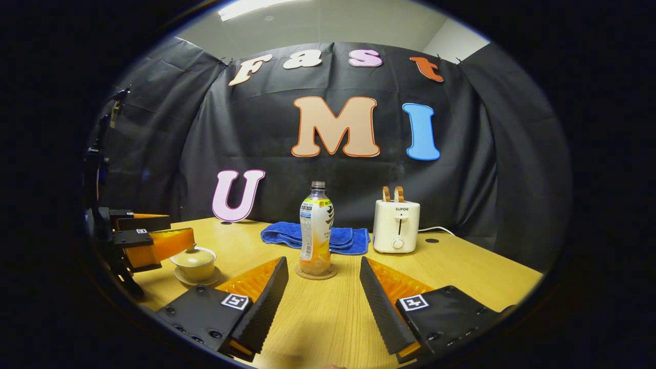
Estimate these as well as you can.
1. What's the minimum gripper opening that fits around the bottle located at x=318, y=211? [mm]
55 millimeters
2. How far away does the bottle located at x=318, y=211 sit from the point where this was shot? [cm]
27.8 centimeters
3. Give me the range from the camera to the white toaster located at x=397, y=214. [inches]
15.9 inches
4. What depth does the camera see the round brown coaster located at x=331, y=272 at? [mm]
316 millimeters
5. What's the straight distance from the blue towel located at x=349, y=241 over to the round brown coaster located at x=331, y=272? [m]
0.183 meters
